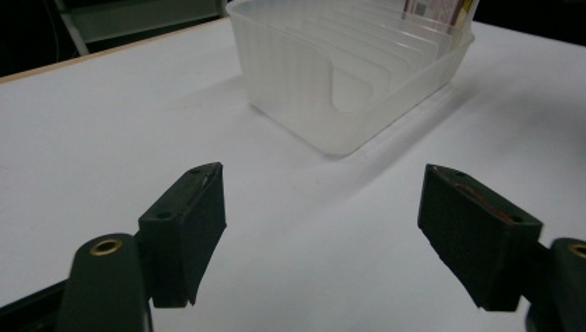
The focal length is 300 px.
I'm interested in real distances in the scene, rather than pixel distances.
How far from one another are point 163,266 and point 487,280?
77 mm

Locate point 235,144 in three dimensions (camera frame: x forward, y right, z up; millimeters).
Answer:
(265, -51, 19)

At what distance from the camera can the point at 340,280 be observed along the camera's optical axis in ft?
0.591

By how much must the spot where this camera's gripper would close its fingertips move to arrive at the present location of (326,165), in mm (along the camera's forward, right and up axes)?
(135, 18, 8)

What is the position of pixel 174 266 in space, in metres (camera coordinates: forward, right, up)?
(0.069, -0.027, -0.023)

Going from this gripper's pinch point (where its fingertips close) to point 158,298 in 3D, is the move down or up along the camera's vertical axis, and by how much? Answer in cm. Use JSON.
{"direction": "down", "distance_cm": 2.4}

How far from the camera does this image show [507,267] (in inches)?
2.68

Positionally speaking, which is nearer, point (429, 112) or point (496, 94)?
point (429, 112)

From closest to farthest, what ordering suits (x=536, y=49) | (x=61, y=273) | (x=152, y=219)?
1. (x=152, y=219)
2. (x=61, y=273)
3. (x=536, y=49)

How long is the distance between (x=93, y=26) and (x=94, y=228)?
158.8 cm

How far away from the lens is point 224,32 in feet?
1.451

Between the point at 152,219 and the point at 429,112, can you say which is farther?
the point at 429,112

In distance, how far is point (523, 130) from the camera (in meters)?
0.290

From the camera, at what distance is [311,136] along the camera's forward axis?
25.4 centimetres

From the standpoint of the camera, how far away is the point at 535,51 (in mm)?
422

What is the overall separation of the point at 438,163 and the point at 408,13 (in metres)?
0.191

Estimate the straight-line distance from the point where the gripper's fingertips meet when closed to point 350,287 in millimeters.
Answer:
94

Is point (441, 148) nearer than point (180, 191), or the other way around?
point (180, 191)

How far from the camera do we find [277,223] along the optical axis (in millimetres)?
208

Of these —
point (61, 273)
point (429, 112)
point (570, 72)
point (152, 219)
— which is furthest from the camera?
point (570, 72)

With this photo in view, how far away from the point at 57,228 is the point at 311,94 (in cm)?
19.7

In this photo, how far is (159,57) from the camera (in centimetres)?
38.3

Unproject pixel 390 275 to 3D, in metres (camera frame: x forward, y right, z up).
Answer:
(0.183, 0.059, -0.067)

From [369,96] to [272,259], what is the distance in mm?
139

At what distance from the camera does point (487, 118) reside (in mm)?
303

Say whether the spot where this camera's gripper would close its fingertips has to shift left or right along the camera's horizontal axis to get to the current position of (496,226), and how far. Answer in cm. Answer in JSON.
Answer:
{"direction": "right", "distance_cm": 3.7}

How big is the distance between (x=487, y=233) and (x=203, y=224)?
7.1cm
